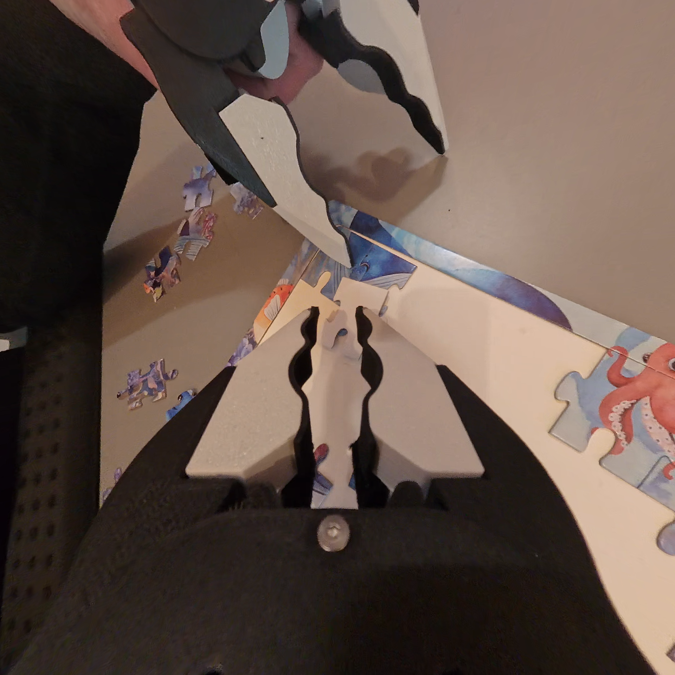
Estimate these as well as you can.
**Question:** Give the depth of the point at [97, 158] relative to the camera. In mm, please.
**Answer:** It's 203 mm away.

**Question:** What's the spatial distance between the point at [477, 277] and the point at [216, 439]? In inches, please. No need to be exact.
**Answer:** Somewhere around 6 in.

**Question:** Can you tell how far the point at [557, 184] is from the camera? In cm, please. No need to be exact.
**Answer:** That's 15 cm.

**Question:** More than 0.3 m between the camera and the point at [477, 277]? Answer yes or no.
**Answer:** No

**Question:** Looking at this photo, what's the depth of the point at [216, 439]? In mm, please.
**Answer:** Roughly 69 mm from the viewpoint.

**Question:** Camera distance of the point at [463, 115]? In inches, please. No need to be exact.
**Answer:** Roughly 7 in from the viewpoint.

